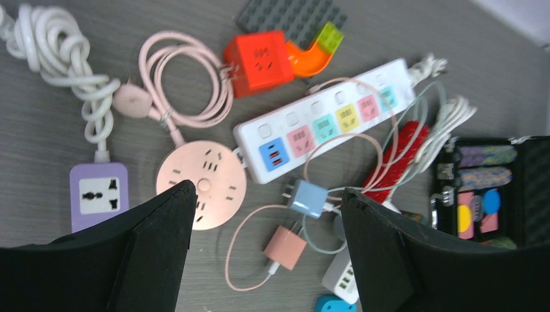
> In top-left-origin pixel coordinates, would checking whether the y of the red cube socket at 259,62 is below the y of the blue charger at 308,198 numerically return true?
yes
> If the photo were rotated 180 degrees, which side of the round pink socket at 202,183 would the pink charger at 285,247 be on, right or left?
left
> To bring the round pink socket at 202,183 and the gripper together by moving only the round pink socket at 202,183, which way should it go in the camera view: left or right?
right
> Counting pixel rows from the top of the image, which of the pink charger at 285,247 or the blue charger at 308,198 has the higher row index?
the pink charger
